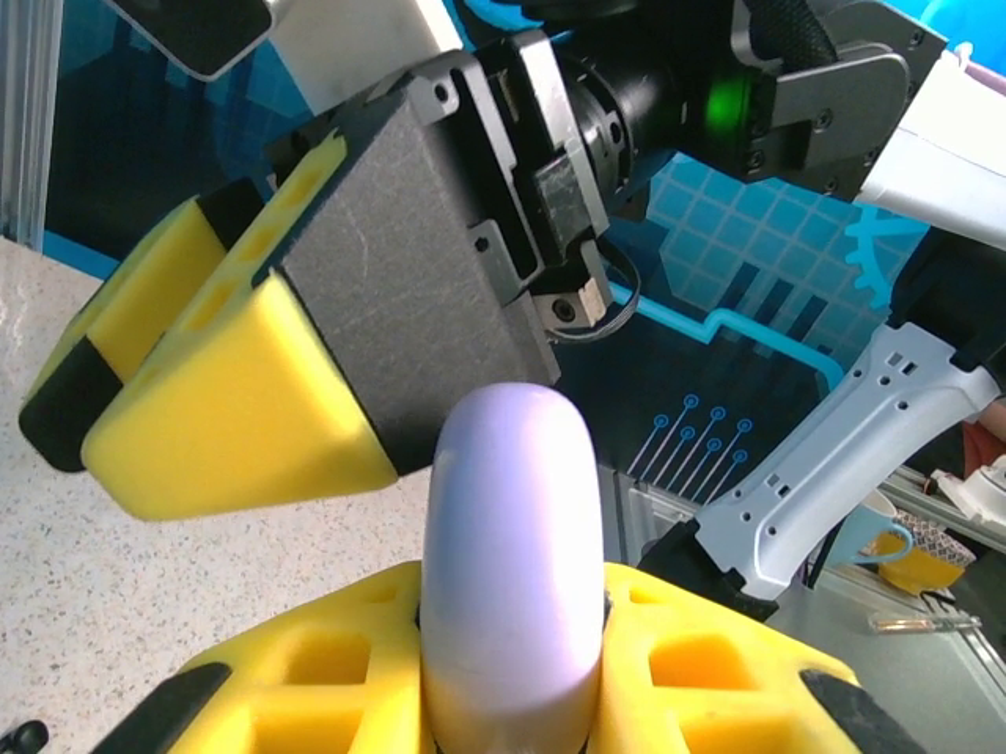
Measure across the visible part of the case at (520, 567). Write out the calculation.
True size ~ 2.0 cm
Edge pixels: (422, 567), (604, 567)
Apparent size = 604 - 422 = 182 px
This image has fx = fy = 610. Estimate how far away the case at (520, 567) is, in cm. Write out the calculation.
Distance = focal length * true size / apparent size = 610 * 2.0 / 182 = 6.7 cm
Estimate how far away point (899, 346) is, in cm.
37.1
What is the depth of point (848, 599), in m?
0.74
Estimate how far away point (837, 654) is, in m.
0.64
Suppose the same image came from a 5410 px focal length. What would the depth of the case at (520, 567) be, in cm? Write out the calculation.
Distance = focal length * true size / apparent size = 5410 * 2.0 / 182 = 59.5 cm
